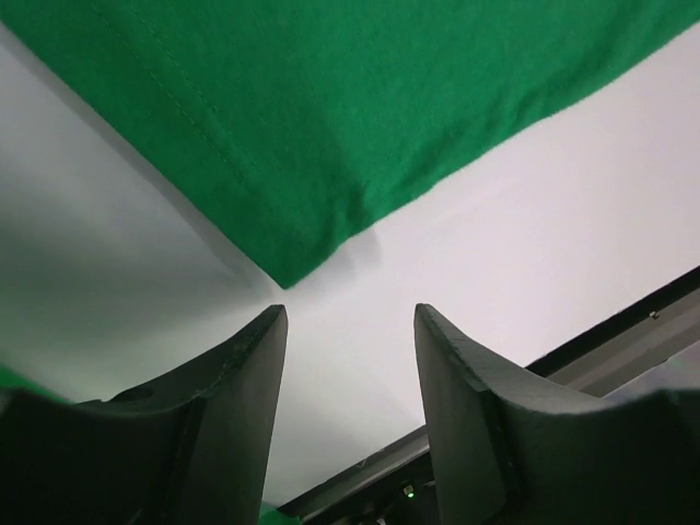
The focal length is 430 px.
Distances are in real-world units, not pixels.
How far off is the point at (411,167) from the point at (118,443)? Approx. 115 mm.
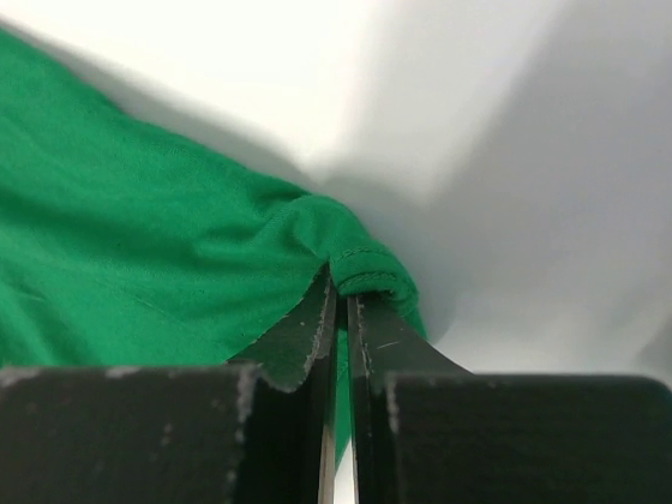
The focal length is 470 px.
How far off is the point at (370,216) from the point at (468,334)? Approx. 51 mm.
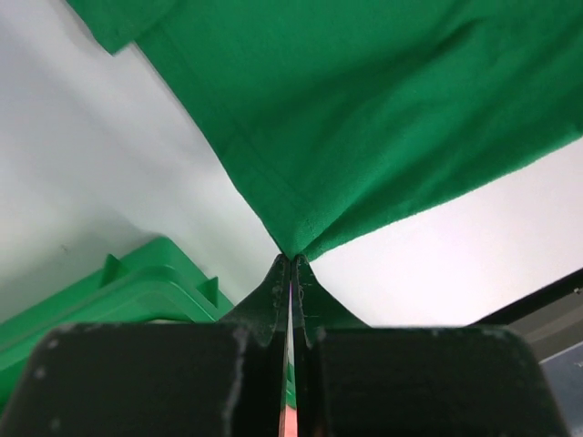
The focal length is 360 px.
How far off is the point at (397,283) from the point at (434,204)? Approx. 98 mm.
